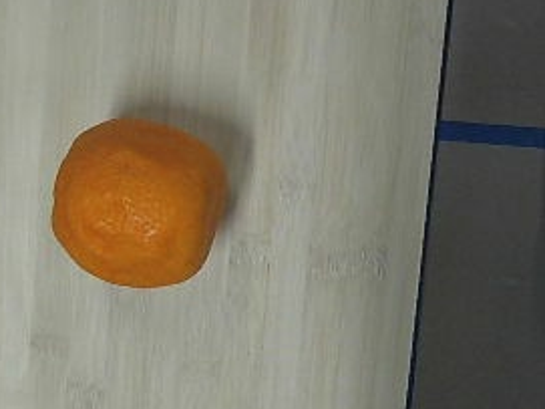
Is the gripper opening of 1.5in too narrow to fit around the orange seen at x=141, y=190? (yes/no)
Yes.
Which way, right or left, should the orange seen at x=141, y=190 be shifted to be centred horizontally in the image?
Right.
